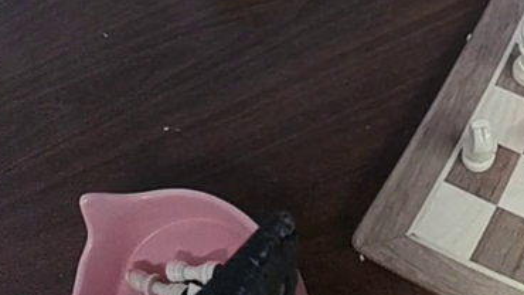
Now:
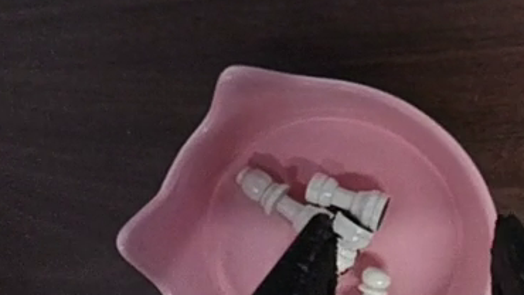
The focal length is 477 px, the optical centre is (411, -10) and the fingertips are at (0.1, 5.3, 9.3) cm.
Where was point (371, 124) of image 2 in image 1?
[198, 218]
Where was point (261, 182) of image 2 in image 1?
[139, 277]
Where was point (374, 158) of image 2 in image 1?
[209, 241]
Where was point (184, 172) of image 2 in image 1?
[86, 279]
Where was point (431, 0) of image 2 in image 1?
[229, 121]
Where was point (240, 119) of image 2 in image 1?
[114, 238]
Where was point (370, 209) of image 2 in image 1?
[205, 273]
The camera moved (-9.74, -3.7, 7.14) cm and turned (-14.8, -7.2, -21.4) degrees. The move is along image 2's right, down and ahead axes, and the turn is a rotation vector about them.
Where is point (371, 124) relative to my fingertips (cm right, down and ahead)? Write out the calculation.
Match in image 1: (198, 218)
Lens distortion: too large to triangulate
Estimated depth ≈ 18.8 cm
Right of the camera = (x − centre x) × depth / focal length = (371 − 411) × 18.8 / 477 = -1.6 cm
Down from the camera = (y − centre y) × depth / focal length = (124 − (-10)) × 18.8 / 477 = 5.3 cm
Offset = (right, down, depth) − fingertips = (-1.6, 5.3, 18.8) − (0.1, 5.3, 9.3) = (-1.7, 0.0, 9.5) cm
Between the fingers? no
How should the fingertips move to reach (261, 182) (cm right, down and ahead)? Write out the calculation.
Match in image 1: (139, 277)
Lens distortion: too large to triangulate
Estimated depth ≈ 17.2 cm
Right of the camera ≈ -5.9 cm
Down from the camera ≈ 7.6 cm
Offset = (right, down, depth) − fingertips = (-5.9, 7.6, 17.2) − (0.1, 5.3, 9.3) = (-6.0, 2.3, 7.9) cm
Between the fingers? no
